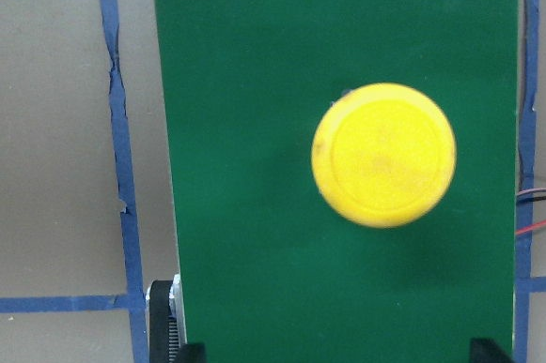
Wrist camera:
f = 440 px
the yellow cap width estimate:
2.1 inches
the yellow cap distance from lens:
6.0 inches
